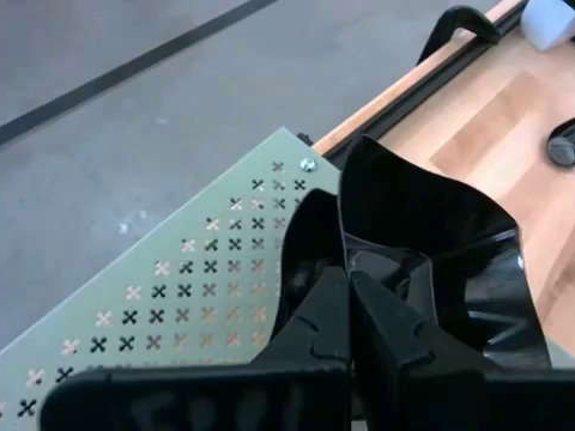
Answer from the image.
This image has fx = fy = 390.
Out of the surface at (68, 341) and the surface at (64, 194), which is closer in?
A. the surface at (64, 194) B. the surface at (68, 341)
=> B.
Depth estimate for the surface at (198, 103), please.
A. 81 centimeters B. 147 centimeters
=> B.
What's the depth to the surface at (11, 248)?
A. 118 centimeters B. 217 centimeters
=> A.
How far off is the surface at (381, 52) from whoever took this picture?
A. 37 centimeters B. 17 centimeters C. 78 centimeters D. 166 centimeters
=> D.
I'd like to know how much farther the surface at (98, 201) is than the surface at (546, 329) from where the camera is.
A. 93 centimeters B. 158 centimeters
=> A.
